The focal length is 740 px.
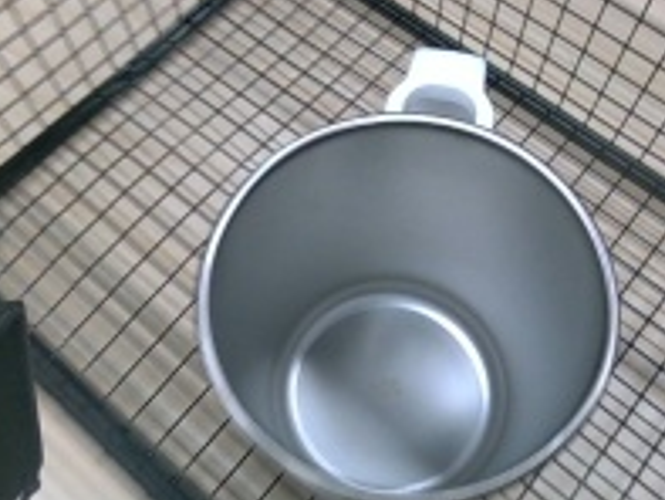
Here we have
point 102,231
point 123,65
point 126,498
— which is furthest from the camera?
point 123,65

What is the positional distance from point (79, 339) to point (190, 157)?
0.280 ft

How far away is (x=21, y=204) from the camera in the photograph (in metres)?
0.29

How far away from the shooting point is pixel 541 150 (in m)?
0.30

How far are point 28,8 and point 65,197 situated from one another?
0.338 ft

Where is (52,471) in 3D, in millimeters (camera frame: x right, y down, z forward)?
(-96, 76, 247)

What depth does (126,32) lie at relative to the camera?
1.073ft

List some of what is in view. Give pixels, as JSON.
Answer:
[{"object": "white handle", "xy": [440, 82]}, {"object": "steel mug", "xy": [406, 319]}]

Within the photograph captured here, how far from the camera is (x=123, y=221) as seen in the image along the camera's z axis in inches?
11.28

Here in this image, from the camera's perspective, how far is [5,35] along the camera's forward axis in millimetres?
327

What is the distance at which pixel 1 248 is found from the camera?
0.922ft

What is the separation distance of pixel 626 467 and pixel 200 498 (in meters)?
0.14

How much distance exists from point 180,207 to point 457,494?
0.18 metres

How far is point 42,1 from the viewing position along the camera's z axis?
0.34 meters

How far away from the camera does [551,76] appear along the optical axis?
31.4 cm

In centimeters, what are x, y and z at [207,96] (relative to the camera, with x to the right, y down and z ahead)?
(-5.3, -6.5, 31.2)

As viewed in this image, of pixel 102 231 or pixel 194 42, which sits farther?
pixel 194 42

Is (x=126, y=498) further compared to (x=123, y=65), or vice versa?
(x=123, y=65)
